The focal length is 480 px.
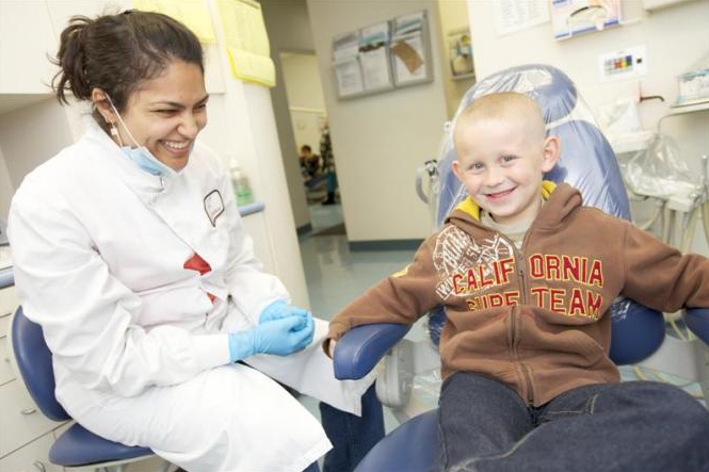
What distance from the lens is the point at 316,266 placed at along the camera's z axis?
13.3 feet

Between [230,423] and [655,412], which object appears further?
[230,423]

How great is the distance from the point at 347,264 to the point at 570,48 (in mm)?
2377

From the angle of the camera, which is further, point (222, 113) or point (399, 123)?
point (399, 123)

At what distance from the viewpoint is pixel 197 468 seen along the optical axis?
901mm

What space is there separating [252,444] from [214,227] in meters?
0.51

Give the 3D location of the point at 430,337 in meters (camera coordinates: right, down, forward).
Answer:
(0.18, 0.24, 1.12)

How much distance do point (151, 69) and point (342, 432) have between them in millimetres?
911

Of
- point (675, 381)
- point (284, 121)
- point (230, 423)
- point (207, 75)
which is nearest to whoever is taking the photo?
point (230, 423)

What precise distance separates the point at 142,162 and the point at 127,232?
152 mm

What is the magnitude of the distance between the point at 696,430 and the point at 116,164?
111 centimetres

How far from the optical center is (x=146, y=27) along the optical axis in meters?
0.95

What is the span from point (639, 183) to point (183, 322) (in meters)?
1.55

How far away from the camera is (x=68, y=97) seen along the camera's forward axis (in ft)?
5.18

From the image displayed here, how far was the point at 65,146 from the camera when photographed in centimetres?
164

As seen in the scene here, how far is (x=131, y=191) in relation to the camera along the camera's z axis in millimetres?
1011

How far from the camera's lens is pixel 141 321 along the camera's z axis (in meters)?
1.03

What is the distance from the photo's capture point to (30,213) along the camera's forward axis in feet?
2.85

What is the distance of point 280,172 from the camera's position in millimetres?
2228

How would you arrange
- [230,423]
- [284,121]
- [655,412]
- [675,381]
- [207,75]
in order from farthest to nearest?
[284,121] → [207,75] → [675,381] → [230,423] → [655,412]

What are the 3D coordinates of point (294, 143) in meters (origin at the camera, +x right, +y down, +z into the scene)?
(-0.70, -1.09, 5.58)

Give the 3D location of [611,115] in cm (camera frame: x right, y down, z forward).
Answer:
(103, -48, 191)
